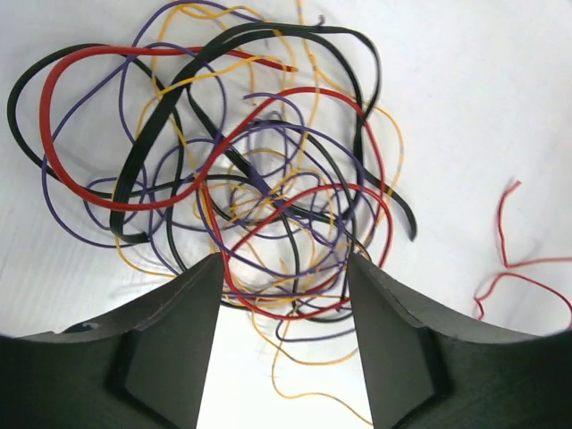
In this image, the depth of point (41,21) is roughly 168 mm.
Looking through the camera, point (475,315) is about 356 mm away.
The camera's distance to point (423,139) is greater than its distance to point (136,244) by 56 mm.
From point (136,244) to point (298,191) it is 111 mm.
From the viewpoint of this photo, point (258,271) is 249 mm away.
The estimated depth of point (298,191) from the camera is 243 mm.
Point (372,41) is at a depth of 232 mm.
